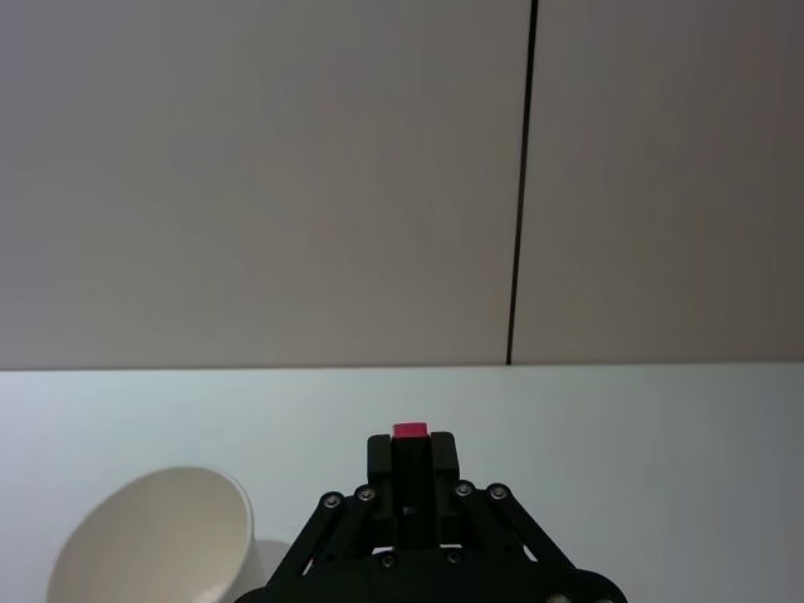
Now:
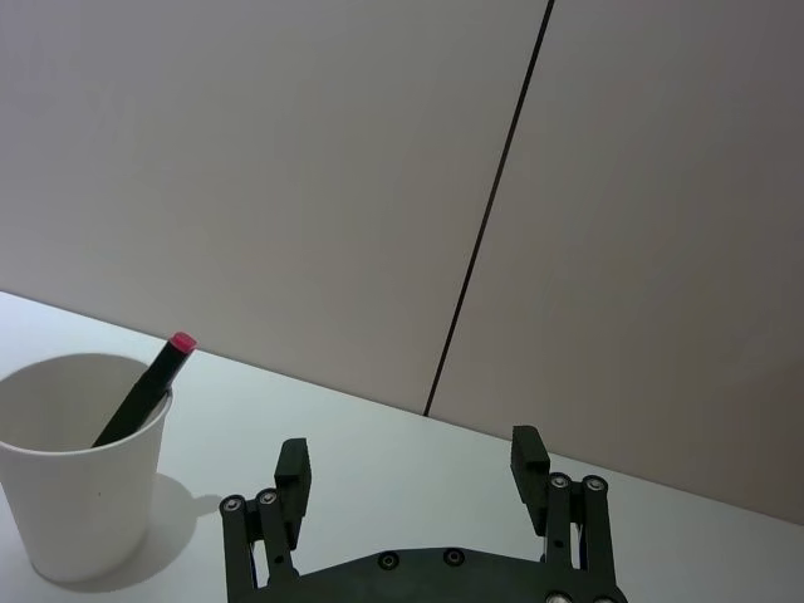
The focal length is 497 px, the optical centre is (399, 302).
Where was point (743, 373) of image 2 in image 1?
out of view
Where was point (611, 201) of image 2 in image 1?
[688, 20]
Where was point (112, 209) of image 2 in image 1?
[69, 237]
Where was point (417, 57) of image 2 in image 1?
out of view
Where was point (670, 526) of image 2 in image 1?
out of view
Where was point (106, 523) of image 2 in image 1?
out of view
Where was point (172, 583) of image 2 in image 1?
out of view
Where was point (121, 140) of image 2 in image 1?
[34, 156]
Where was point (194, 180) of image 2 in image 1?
[141, 174]
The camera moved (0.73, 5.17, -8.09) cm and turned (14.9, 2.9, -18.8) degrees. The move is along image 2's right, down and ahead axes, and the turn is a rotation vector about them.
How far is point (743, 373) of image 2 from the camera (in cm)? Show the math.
Match in image 1: out of view, so can't triangulate
Depth ≈ 39.5 cm
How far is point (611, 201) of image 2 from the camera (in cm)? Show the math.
Match in image 1: (688, 20)
Lens distortion: small
With the camera's turn undone = (688, 20) rotated by (-14.9, -2.9, 18.8) degrees = (682, 264)
Disparity in x = 682 - 611 = 71 px
Pixels from centre = 682 - 399 = 283 px
Depth = (focal length * move right - pixels from centre * move ahead) / disparity = (497 * 0.73 - 283 * (-8.09)) / 71 = (362.81 - (-2289.47)) / 71 = 2652.28 / 71 = 37.4 cm
